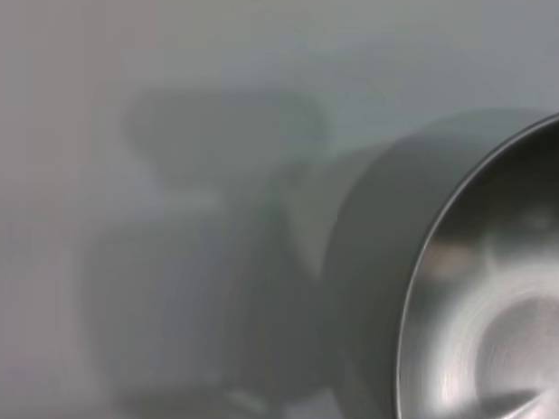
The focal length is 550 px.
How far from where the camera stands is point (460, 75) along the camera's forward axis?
11.63 inches

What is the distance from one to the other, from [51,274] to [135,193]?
0.052 meters

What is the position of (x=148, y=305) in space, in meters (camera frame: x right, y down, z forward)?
(-0.060, 0.044, 0.253)

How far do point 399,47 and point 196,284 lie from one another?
16.3cm

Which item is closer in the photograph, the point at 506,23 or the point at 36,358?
the point at 36,358

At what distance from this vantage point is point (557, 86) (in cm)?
30.2

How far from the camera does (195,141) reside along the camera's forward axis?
26.8 cm

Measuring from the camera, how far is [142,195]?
26.1 centimetres

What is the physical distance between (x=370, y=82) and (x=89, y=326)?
0.597 ft

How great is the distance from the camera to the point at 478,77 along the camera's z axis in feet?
0.973

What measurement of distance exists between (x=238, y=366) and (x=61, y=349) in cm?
7.8

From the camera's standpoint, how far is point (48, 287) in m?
0.248

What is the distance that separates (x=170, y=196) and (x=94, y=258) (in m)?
0.045

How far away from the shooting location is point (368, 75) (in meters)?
0.288

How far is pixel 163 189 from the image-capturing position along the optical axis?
263mm

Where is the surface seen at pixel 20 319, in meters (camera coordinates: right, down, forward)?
(-0.114, 0.049, 0.245)

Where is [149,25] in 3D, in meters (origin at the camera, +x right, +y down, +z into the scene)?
(-0.065, -0.093, 0.279)

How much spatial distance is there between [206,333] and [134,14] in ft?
0.533

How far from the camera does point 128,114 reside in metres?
0.267
